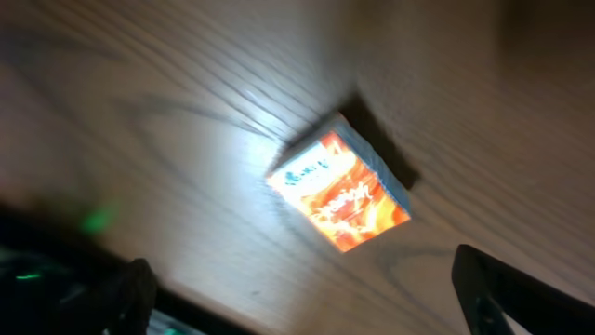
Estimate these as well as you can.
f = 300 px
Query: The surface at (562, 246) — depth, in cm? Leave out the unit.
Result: 19.2
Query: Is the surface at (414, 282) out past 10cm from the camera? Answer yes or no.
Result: Yes.
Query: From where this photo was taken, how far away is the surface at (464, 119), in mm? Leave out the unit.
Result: 167
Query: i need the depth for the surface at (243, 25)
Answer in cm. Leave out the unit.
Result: 16.5
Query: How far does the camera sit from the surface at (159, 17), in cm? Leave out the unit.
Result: 17.1
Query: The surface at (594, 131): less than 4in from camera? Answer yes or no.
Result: No.
